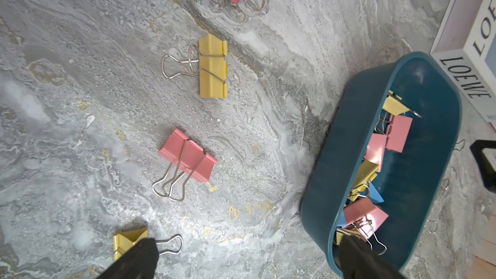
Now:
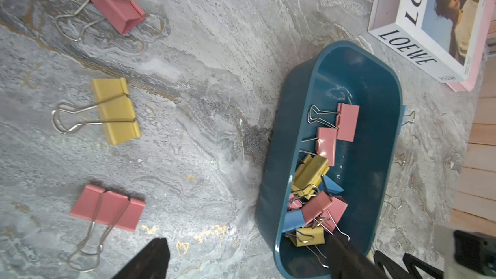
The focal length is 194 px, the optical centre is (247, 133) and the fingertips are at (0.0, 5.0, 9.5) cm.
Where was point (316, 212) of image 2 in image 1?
[359, 216]
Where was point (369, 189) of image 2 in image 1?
[411, 208]
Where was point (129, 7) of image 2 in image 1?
out of view
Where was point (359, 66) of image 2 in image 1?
[420, 82]
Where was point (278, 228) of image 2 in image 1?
[335, 219]
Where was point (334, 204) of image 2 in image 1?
[377, 211]
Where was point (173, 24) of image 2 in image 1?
[272, 5]
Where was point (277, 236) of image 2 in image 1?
[332, 226]
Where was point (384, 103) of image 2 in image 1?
[439, 124]
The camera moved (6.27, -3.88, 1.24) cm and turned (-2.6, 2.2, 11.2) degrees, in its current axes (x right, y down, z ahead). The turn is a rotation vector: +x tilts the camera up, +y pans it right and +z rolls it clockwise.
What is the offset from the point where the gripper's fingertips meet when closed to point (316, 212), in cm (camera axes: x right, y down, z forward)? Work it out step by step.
Same point in image 1: (359, 216)
Lens distortion: small
Corrected for the turn = (359, 216) rotated by (2.6, -2.2, -11.2) degrees = (360, 183)
Parallax in x = 360 − 316 = 44 px
Pixels from centre = 360 − 247 = 113 px
Depth = (focal length × move right − pixels from centre × move ahead) / parallax = (194 × 6.27 − 113 × 1.24) / 44 = (1216.38 − 140.12) / 44 = 1076.26 / 44 = 24.5 cm
Right of the camera ≈ 8.7 cm
Down from the camera ≈ 9.4 cm
From the fingertips = (right, down, depth) − fingertips = (8.7, 9.4, 24.5) − (0.0, 5.0, 9.5) = (8.7, 4.4, 15.0) cm
If I closed now, would that point be between the fingertips? no
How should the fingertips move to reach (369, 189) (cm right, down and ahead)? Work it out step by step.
Same point in image 1: (411, 208)
Lens distortion: small
Corrected for the turn = (411, 208) rotated by (2.6, -2.2, -11.2) degrees = (407, 165)
Parallax in x = 407 − 369 = 38 px
Pixels from centre = 407 − 247 = 160 px
Depth = (focal length × move right − pixels from centre × move ahead) / parallax = (194 × 6.27 − 160 × 1.24) / 38 = (1216.38 − 198.4) / 38 = 1017.98 / 38 = 26.8 cm
Right of the camera ≈ 16.9 cm
Down from the camera ≈ 7.3 cm
From the fingertips = (right, down, depth) − fingertips = (16.9, 7.3, 26.8) − (0.0, 5.0, 9.5) = (16.9, 2.3, 17.3) cm
If I closed now, would that point be between the fingertips? no
